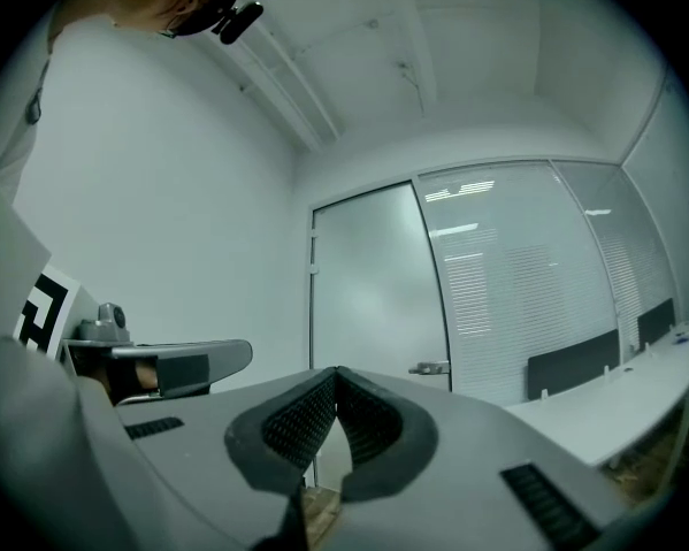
how far past the spot at <480, 384> is the spot at <408, 252>, depth-wise
40 cm

Let me know the depth of the spot at <472, 177>.
105 cm

Depth estimate for the spot at <296, 344>, please.
122 cm

